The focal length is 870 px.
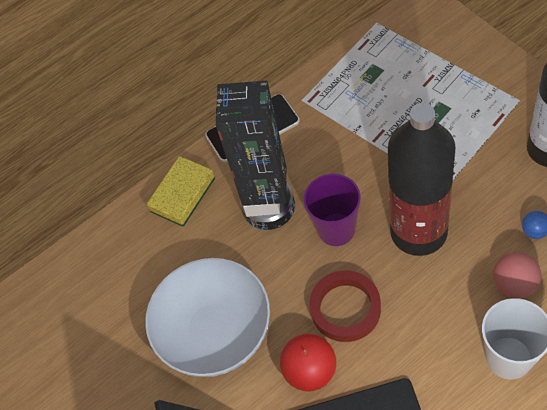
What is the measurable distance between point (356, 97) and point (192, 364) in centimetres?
53.5

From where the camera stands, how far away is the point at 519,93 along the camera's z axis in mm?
1442

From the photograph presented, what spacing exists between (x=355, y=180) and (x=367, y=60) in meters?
0.245

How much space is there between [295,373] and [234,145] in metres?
0.322

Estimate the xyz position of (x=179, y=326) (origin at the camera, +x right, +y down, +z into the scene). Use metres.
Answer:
(-0.141, 0.183, 1.309)

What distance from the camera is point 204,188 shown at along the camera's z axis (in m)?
1.413

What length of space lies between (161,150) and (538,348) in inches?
50.58

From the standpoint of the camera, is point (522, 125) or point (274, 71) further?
point (274, 71)

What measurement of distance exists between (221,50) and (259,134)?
4.161ft

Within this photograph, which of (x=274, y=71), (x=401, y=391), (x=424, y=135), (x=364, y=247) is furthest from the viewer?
(x=274, y=71)

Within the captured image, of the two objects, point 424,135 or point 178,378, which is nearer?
point 424,135

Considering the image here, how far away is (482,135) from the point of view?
1411 mm

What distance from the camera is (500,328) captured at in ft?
3.972

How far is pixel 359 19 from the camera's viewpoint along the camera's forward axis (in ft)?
7.768

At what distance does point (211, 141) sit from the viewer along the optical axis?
146.5cm

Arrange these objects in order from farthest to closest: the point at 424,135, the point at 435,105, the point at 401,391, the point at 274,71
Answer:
the point at 274,71 → the point at 435,105 → the point at 401,391 → the point at 424,135

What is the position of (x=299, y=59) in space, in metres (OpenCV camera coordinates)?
(0.070, -0.390, 2.327)

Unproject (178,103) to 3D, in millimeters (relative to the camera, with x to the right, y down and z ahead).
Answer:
(-253, -269, 2306)

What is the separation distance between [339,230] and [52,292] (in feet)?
1.522

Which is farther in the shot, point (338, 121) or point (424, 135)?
point (338, 121)

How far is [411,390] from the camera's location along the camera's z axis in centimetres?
120.9

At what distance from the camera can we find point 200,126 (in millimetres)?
2260

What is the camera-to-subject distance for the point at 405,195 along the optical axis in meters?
1.177
